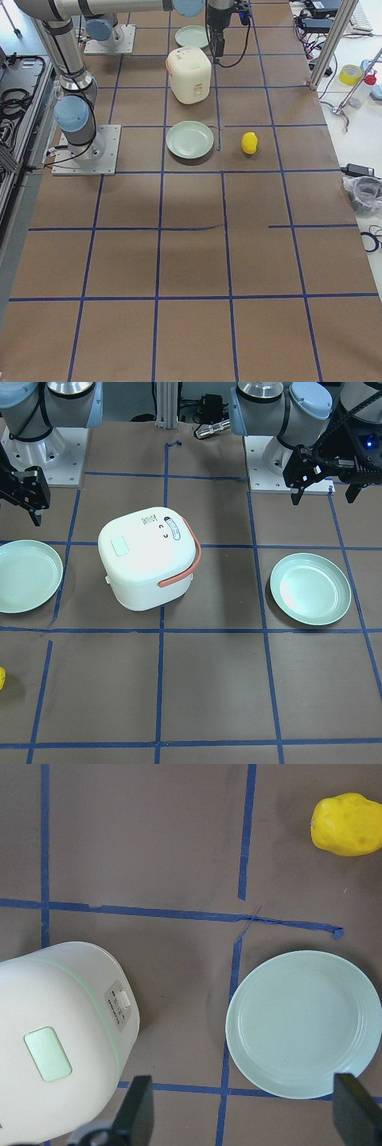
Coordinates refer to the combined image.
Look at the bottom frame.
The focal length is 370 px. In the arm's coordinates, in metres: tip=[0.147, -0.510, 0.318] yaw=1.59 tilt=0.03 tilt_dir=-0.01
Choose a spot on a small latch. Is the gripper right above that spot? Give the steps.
Small latch: pixel (122, 1001)
Spot straight below the gripper: (224, 969)
Offset right in the image ≈ -0.111 m
Offset up in the image ≈ -0.019 m
Image right, in the arm's axes = (cos(yaw), sin(yaw)) = (cos(1.59), sin(1.59)) = (-0.019, 1.000)
Image up, in the arm's axes = (-sin(yaw), cos(yaw)) = (-1.000, -0.019)
Move = offset right × image right + offset up × image up = -0.111 × (-0.019, 1.000) + (-0.019) × (-1.000, -0.019) = (0.021, -0.111) m
New position = tip + move = (0.147, -0.510) + (0.021, -0.111) = (0.168, -0.621) m
Length of the move = √(0.021² + (-0.111)²) = 0.113 m
Lined up (within 0.02 m)? 0.113 ≥ 0.02, so no
